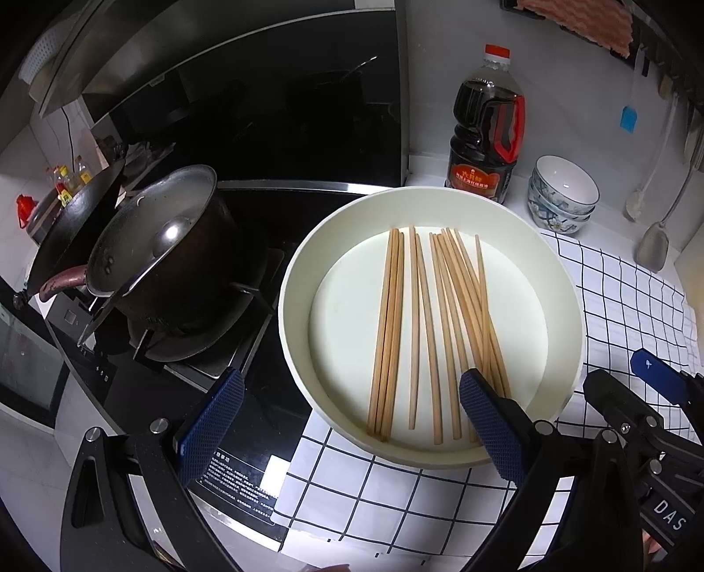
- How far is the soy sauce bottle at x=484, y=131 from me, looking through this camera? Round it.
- 0.27 m.
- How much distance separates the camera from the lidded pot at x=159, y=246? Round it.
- 0.30 m.
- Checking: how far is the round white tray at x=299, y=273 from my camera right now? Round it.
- 0.26 m.
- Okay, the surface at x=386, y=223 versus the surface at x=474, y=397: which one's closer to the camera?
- The surface at x=474, y=397.
